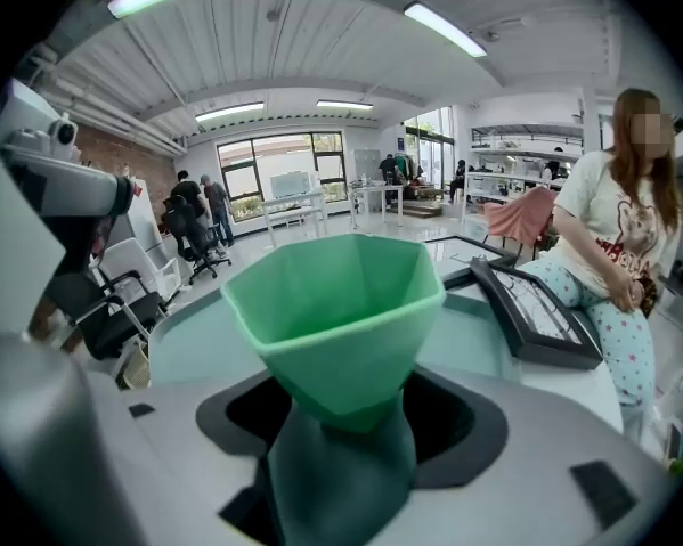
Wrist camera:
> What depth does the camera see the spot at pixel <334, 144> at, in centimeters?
419.9 cm.
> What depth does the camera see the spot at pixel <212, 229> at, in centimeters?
201.3 cm.
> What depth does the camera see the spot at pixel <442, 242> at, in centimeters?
31.5 cm.
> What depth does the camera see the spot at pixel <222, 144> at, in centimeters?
320.7 cm.
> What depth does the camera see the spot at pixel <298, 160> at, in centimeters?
410.2 cm.
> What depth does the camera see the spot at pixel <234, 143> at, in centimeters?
332.2 cm.
